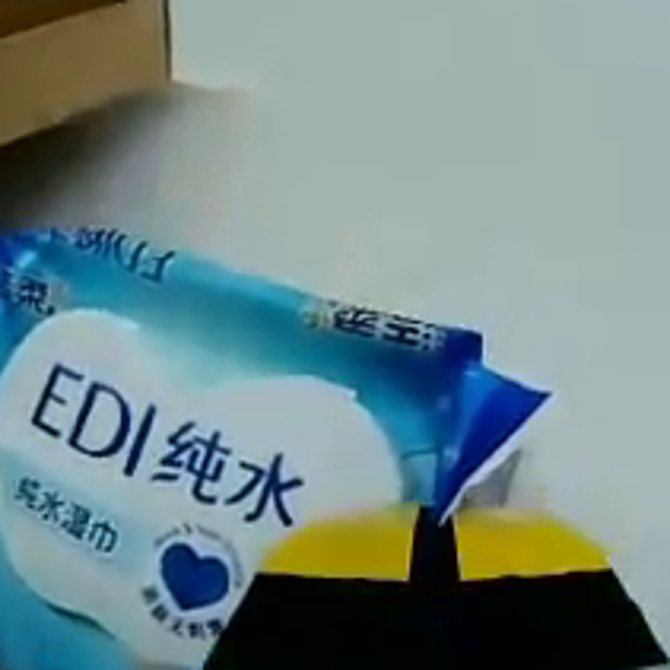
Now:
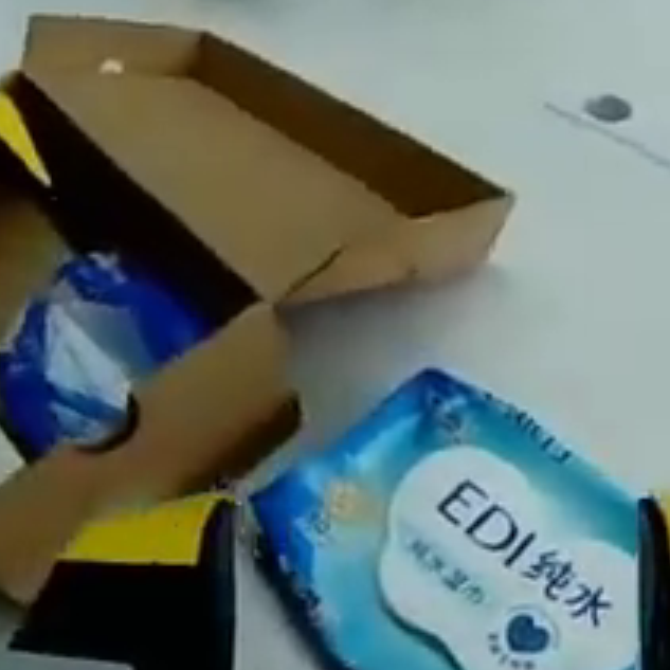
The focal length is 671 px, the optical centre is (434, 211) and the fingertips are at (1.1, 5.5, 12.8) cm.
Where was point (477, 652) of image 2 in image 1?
[140, 624]
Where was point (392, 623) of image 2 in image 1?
[44, 610]
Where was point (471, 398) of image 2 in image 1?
[40, 246]
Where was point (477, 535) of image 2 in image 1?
[83, 441]
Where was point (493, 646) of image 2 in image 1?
[156, 608]
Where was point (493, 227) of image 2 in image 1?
[150, 37]
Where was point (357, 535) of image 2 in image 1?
out of view
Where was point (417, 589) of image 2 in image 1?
[45, 550]
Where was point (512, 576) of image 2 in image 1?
[143, 486]
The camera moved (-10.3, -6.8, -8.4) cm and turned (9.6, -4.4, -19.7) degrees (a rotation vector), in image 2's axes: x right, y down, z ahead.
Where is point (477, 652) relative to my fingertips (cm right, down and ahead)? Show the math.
In image 1: (140, 624)
Lens distortion: too large to triangulate
Depth ≈ 19.0 cm
Right of the camera ≈ 1.4 cm
Down from the camera ≈ 14.9 cm
Offset = (right, down, depth) − fingertips = (1.4, 14.9, 19.0) − (1.1, 5.5, 12.8) = (0.3, 9.4, 6.2) cm
If I closed now, would that point be between the fingertips? no
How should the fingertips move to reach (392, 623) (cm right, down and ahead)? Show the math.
In image 1: (44, 610)
Lens distortion: too large to triangulate
Depth ≈ 20.0 cm
Right of the camera ≈ -1.5 cm
Down from the camera ≈ 14.3 cm
Offset = (right, down, depth) − fingertips = (-1.5, 14.3, 20.0) − (1.1, 5.5, 12.8) = (-2.6, 8.8, 7.2) cm
If I closed now, would that point be between the fingertips? no
